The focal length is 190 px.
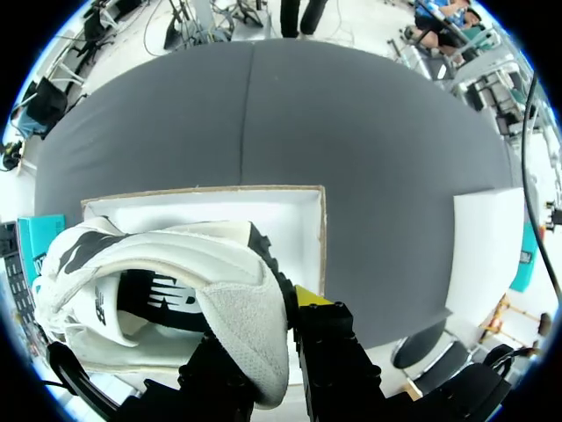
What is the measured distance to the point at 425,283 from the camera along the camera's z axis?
30.6 centimetres

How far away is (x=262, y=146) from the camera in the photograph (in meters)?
0.274

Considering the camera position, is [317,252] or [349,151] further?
[349,151]

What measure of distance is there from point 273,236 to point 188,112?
266 mm

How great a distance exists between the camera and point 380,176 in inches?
11.28

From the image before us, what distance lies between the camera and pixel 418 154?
11.35 inches

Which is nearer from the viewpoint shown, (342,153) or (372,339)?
(342,153)

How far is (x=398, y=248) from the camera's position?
0.296 m

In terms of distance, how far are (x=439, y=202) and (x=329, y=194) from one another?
10.58 inches

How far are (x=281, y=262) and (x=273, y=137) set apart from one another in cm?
19.6

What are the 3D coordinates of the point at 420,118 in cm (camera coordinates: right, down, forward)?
(30.7, -21.9, 28.5)

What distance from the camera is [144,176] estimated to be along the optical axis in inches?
10.45

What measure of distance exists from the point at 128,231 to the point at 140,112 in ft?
0.804

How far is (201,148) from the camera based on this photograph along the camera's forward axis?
269 millimetres

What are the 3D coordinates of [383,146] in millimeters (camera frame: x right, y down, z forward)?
(183, -127, 284)

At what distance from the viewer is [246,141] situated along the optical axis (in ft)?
0.894

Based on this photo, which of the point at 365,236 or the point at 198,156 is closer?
the point at 198,156

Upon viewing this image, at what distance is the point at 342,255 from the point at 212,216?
0.214 m

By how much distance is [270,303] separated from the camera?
79 millimetres

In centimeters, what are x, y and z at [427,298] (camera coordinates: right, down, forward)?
(34.5, 19.6, 31.0)

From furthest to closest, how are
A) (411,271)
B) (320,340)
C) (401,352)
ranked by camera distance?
(401,352), (411,271), (320,340)

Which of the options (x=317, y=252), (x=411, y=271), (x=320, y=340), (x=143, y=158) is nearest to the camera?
(x=320, y=340)

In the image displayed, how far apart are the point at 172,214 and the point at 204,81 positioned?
0.256m
